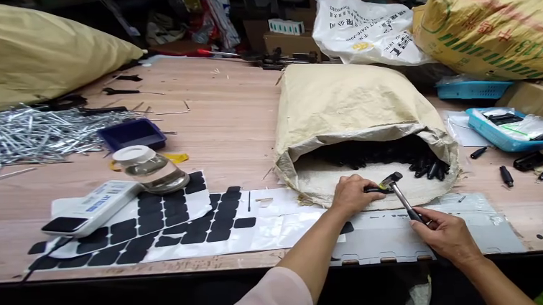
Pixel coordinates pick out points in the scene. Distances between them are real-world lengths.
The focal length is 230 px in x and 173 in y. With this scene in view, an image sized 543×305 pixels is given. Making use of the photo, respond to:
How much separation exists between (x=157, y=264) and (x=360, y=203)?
36.2 centimetres

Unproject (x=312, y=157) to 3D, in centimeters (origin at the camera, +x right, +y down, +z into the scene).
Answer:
(10.1, 1.8, 57.7)

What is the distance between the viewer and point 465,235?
10.66 inches

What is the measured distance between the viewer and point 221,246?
451 millimetres

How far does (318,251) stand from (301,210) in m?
0.159

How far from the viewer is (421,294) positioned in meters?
0.342

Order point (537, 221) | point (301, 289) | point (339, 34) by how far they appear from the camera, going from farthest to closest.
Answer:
point (339, 34)
point (537, 221)
point (301, 289)

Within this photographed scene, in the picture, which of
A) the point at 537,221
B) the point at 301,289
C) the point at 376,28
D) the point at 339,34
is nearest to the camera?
the point at 301,289

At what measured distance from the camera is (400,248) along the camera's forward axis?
34.7 centimetres

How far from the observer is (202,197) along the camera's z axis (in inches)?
21.98

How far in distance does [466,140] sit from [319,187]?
18.33 inches

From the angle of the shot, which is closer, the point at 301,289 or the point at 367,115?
the point at 301,289

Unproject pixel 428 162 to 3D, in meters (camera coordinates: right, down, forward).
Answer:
(0.371, 0.028, 0.471)

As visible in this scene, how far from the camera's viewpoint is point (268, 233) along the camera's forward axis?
449 millimetres

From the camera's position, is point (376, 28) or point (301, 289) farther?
point (376, 28)

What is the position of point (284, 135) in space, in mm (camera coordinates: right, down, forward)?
(33, -52, 562)

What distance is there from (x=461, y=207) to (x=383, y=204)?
171mm

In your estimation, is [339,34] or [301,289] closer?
[301,289]

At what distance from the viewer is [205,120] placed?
82.3 cm

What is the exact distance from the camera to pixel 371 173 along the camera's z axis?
50.2cm

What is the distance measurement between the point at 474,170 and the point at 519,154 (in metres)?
0.194

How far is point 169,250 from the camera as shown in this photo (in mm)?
469

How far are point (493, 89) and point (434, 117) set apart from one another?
0.294 meters
